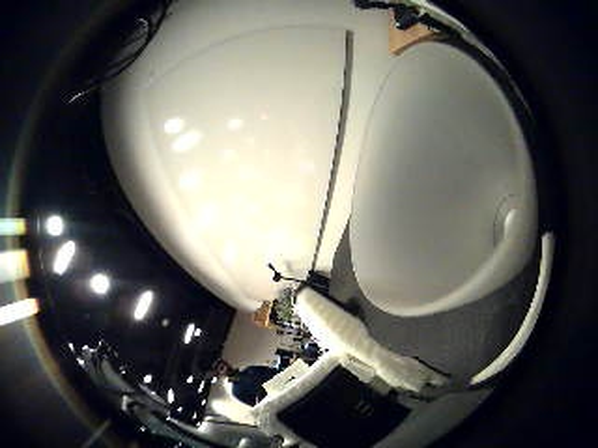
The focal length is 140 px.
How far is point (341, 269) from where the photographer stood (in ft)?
2.450

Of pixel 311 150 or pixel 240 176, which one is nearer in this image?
pixel 311 150

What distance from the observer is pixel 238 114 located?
514 mm

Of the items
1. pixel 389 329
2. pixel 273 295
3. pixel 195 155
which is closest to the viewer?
pixel 389 329

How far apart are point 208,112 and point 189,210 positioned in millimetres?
919

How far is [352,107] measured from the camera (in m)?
0.417

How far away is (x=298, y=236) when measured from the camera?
99.1cm

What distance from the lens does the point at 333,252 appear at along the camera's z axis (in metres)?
1.040

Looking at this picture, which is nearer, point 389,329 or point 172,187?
point 389,329

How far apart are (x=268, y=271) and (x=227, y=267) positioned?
0.689m

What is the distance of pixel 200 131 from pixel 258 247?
0.967 metres

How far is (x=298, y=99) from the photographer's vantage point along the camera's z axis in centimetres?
43.5

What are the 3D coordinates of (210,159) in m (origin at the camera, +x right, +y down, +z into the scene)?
(-0.512, -0.368, 0.716)

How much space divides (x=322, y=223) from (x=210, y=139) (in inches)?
32.18

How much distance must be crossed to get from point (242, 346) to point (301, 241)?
5.895 meters

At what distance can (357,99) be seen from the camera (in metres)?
0.389

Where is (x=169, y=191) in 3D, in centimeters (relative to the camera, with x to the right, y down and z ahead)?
(-118.2, -28.1, 100.8)

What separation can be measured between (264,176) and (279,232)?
43.3 cm

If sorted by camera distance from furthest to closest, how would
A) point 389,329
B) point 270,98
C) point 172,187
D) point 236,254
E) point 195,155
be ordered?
point 236,254, point 172,187, point 195,155, point 270,98, point 389,329

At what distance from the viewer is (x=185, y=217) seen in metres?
1.210

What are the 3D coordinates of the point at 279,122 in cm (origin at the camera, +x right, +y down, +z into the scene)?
(-7.3, -41.8, 51.6)

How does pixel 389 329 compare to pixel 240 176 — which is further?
pixel 240 176

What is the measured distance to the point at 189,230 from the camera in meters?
1.370
